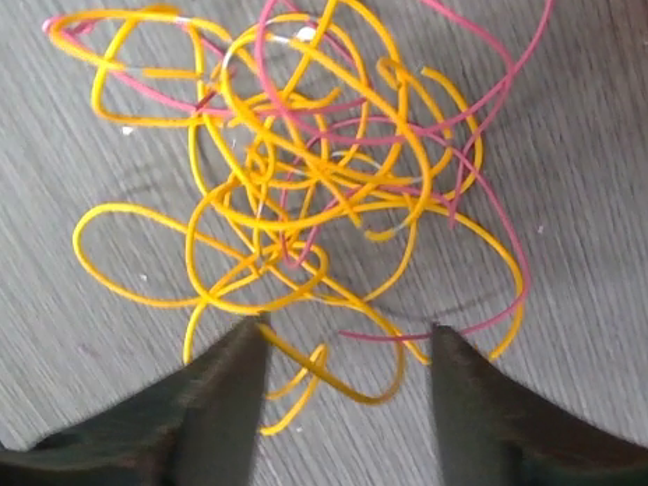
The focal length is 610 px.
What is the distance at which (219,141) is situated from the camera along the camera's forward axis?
0.560 feet

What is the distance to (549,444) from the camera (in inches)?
2.80

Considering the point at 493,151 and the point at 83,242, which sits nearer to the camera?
the point at 493,151

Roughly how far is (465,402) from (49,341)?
18.3 cm

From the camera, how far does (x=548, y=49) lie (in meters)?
0.15

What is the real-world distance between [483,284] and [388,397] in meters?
0.05

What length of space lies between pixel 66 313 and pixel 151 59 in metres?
0.10

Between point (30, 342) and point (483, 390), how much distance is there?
0.629 feet

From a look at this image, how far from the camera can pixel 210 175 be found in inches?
7.22

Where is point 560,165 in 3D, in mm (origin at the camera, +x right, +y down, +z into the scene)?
(63, -21, 157)

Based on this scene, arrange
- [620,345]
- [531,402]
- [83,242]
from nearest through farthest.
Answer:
[531,402]
[620,345]
[83,242]

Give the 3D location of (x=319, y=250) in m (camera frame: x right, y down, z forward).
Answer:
(-0.001, 0.002, 0.183)

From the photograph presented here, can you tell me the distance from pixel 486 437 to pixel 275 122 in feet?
0.38

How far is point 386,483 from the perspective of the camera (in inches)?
8.62

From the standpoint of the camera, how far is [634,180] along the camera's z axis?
0.506 ft

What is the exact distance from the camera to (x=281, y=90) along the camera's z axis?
0.16m

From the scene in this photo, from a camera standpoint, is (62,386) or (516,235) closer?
(516,235)

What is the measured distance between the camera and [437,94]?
0.16m

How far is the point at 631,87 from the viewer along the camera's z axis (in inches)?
5.73

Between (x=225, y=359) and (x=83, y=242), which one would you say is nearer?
(x=225, y=359)

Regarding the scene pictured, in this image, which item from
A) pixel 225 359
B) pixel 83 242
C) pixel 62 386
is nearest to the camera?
pixel 225 359

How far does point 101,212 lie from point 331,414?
10.2 centimetres

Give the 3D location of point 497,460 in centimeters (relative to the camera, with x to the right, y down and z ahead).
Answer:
(2.2, 2.7, 7.4)
